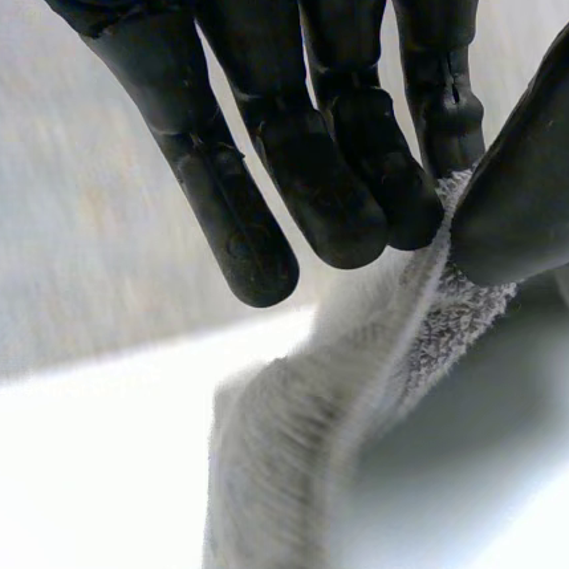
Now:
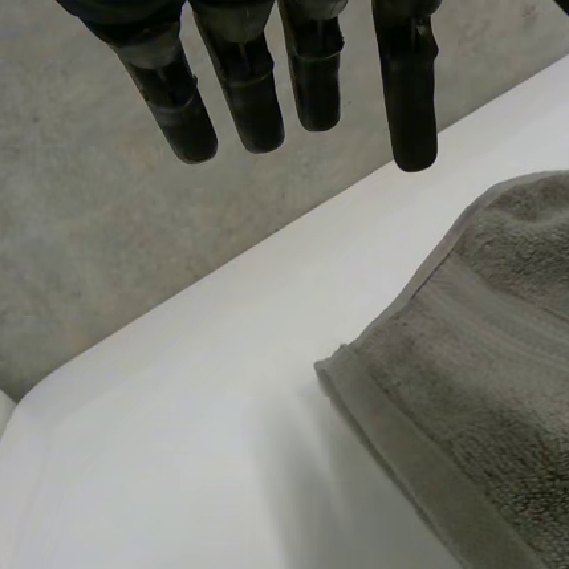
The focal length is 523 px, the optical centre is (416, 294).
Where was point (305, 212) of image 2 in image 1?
[252, 330]
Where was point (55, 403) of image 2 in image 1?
out of view
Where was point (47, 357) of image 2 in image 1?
out of view
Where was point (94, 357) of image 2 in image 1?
out of view
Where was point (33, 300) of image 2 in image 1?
out of view
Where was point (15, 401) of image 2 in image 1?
out of view
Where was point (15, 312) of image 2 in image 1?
out of view
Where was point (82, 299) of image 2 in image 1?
out of view
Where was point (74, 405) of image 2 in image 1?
out of view
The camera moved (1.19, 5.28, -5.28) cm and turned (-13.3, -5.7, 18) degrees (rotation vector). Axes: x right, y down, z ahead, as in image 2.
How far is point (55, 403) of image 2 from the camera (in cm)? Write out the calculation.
Match in image 1: out of view, so can't triangulate
Estimated depth: about 50.3 cm
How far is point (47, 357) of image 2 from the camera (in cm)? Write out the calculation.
Match in image 1: out of view, so can't triangulate
Estimated depth: about 57.3 cm
